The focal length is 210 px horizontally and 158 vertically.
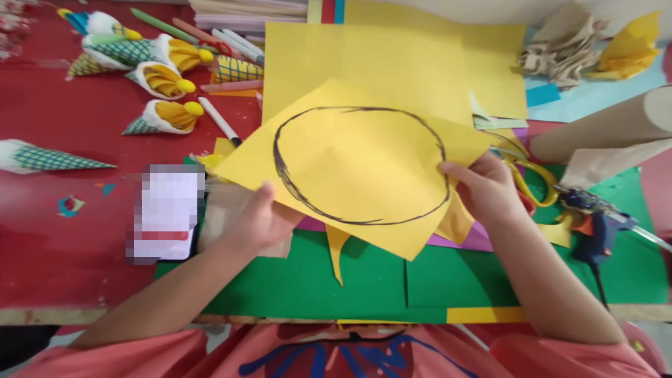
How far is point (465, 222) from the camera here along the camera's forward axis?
27.5 cm

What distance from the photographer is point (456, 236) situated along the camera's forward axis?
0.269m

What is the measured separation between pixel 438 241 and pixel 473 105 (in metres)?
0.269

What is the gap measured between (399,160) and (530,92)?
11.60 inches

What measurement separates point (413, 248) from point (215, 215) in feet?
0.828

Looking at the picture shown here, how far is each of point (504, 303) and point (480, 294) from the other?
0.037 meters

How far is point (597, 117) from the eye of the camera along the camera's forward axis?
250mm

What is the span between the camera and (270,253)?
0.268m

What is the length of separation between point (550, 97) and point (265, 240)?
50.2 centimetres

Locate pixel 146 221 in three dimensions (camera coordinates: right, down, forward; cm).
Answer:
(-24.1, 5.5, 27.0)

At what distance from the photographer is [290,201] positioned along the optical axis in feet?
0.640

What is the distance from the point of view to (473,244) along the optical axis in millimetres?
268

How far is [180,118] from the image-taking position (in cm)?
27.9

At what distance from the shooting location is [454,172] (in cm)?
22.9

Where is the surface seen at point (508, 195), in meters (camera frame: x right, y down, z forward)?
(0.179, 0.008, 0.206)

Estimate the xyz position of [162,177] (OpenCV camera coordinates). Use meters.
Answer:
(-0.222, -0.019, 0.276)

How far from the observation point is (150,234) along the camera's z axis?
10.65 inches
